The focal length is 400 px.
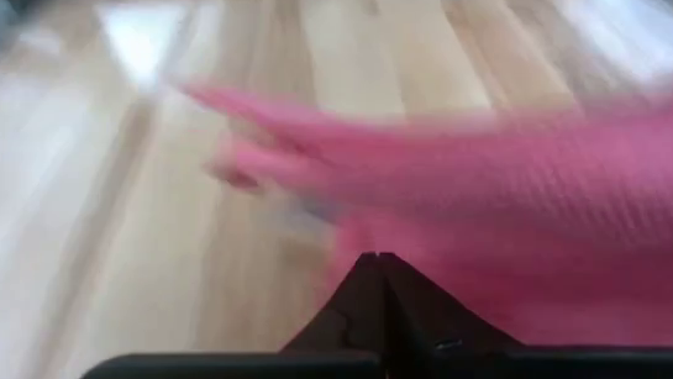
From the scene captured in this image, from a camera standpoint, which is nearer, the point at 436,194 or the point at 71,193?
the point at 436,194

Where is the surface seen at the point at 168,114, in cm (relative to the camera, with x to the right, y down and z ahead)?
(-9.2, -4.1, 21.9)

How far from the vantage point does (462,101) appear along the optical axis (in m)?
0.205

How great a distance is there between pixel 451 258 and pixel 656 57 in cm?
18.7

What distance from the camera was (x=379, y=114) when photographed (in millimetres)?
203

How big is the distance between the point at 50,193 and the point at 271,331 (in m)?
0.133

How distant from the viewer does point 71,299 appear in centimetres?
14.4

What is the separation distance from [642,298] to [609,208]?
0.033 metres

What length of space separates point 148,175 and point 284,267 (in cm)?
8.9

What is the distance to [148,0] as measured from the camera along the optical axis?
0.331m

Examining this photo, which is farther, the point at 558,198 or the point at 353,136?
the point at 353,136

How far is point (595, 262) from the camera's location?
5.03 inches

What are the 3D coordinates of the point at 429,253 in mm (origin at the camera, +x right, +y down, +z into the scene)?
(31, 22, 135)

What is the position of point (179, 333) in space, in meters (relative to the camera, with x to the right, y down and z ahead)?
(-0.052, 0.048, 0.132)

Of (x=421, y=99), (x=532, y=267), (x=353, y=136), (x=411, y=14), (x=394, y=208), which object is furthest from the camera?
(x=411, y=14)

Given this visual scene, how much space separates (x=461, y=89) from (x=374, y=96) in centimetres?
4.6

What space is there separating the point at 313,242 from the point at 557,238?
84 mm

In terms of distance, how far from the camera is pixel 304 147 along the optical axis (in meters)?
0.176

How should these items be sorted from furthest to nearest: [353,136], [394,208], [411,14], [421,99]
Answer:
[411,14] > [421,99] > [353,136] > [394,208]

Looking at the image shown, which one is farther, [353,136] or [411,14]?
[411,14]

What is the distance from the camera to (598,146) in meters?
0.159

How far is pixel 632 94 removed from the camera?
0.193 m

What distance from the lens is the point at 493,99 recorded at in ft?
0.669
